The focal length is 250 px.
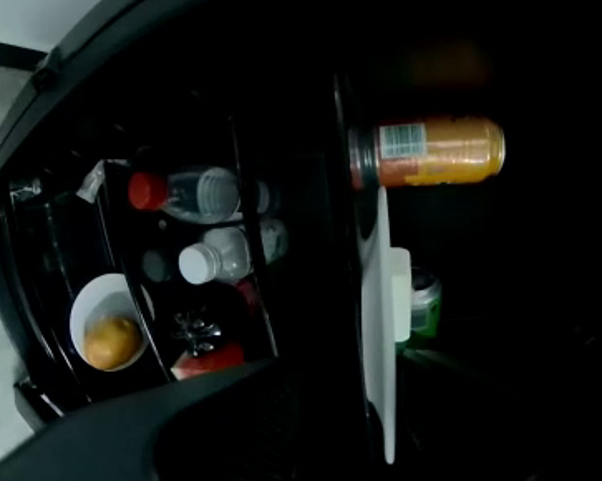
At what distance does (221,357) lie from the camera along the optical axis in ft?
0.875

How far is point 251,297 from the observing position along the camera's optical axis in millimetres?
309

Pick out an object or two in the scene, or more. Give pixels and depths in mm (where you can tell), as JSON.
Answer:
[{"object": "white bowl", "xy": [95, 302]}, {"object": "thin white plate", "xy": [388, 312]}, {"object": "orange bottle", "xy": [427, 153], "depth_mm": 179}, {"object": "green can", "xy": [425, 304], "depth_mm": 237}]

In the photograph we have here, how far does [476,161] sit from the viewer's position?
6.66 inches

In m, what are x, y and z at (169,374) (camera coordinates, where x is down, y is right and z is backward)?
(0.145, -0.148, -0.249)

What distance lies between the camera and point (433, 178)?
19.1 cm

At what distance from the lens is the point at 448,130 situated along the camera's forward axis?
0.170 metres

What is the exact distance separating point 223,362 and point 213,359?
0.46 inches

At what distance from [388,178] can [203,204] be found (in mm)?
191

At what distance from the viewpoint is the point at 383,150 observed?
19.0 cm

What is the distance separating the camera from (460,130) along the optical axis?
16.7cm

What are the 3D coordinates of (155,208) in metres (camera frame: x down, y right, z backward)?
(-0.027, -0.124, -0.202)

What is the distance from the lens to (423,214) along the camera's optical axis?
0.320 metres
